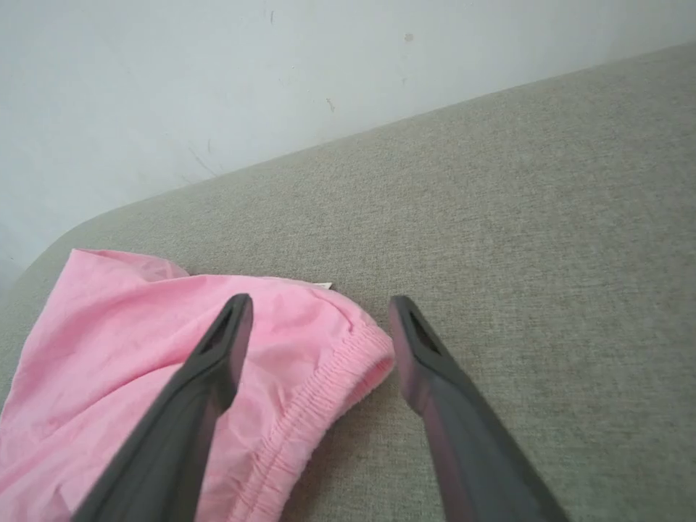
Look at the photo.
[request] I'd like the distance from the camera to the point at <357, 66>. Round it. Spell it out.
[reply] Forty-seven centimetres
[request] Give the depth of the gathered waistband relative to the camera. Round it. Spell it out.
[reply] Fifteen centimetres
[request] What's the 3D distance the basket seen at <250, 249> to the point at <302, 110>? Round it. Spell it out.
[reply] Not in frame
